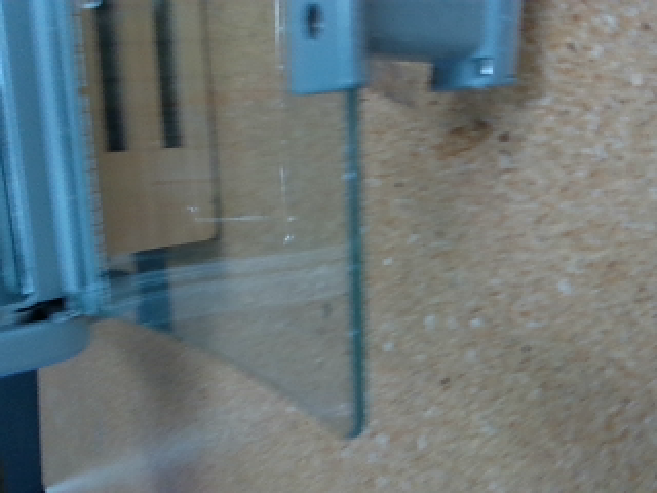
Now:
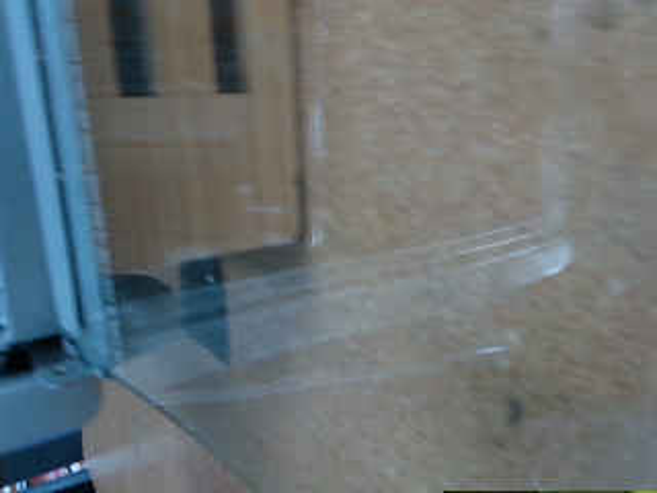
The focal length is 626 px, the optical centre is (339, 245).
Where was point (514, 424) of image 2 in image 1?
[327, 317]
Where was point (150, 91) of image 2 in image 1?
[126, 147]
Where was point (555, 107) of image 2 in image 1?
[328, 149]
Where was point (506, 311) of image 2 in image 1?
[320, 255]
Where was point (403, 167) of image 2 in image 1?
[271, 185]
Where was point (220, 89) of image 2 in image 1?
[167, 144]
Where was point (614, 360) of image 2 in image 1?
[360, 268]
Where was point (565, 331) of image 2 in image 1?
[342, 259]
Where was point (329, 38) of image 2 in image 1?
[230, 113]
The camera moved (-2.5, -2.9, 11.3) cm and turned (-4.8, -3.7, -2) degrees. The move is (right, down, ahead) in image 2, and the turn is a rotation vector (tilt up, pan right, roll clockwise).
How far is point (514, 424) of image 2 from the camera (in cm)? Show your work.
Match in image 1: (327, 317)
Lens distortion: small
Without the rotation = (327, 317) rotated by (4.8, 3.7, 2) degrees = (366, 265)
Disparity in y = 265 − 424 = -159 px
Pixels from centre = 265 − 245 = 20 px
Depth = (focal length × move down − pixels from centre × move ahead) ÷ disparity = (626 × (-2.9) − 20 × 11.3) ÷ (-159) = (-1815.4 − 226) ÷ (-159) = -2041.4 ÷ (-159) = 12.8 cm
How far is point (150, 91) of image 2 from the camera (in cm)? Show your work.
Match in image 1: (126, 147)
Lens distortion: small
Without the rotation = (126, 147) rotated by (4.8, 3.7, 2) degrees = (171, 88)
Disparity in x = 171 − 150 = 21 px
Pixels from centre = 171 − 339 = -168 px
Depth = (focal length × move right − pixels from centre × move ahead) ÷ disparity = (626 × (-2.5) − (-168) × 11.3) ÷ 21 = (-1565 − (-1898.4)) ÷ 21 = 333.4 ÷ 21 = 15.9 cm
